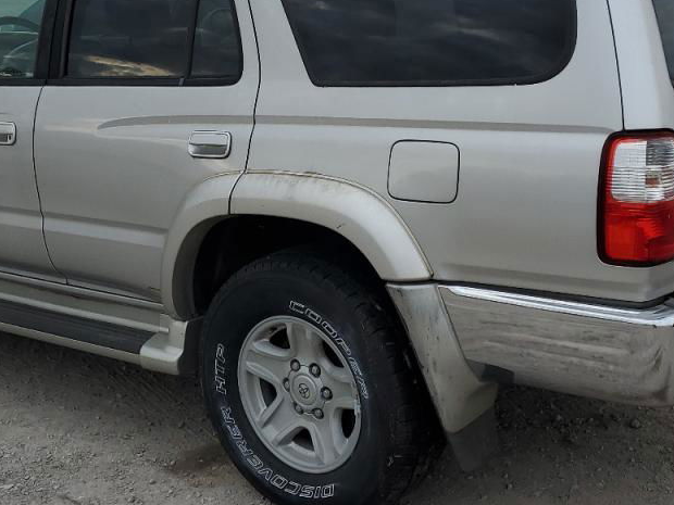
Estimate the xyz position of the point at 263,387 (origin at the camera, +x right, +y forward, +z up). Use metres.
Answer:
(-0.24, 3.59, -0.44)

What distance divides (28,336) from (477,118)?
2.09m

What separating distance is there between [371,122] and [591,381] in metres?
0.93

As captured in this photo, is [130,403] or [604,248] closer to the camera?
[604,248]

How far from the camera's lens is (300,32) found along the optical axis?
3.28 metres

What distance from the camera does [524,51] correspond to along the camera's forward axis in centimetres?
284

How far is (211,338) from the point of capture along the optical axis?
3545 mm

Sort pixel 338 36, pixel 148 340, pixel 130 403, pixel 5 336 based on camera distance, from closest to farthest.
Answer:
1. pixel 338 36
2. pixel 148 340
3. pixel 130 403
4. pixel 5 336

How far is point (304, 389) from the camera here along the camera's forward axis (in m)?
3.42

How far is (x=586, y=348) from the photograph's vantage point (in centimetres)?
280

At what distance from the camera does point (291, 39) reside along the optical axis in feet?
10.8

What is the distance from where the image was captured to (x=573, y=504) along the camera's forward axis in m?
3.58

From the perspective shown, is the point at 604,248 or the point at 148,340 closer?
the point at 604,248

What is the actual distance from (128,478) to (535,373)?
1.65 metres

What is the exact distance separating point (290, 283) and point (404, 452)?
0.60 meters

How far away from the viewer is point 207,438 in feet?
13.6

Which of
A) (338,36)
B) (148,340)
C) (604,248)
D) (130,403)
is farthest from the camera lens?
(130,403)

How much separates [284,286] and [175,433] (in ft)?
3.84

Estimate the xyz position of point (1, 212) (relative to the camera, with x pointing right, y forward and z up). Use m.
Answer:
(-1.28, 4.11, 0.15)

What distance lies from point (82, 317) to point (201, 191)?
0.91 metres

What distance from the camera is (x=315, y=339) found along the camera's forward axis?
336 centimetres

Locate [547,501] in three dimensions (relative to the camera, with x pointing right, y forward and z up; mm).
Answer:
(692, 3609, -815)
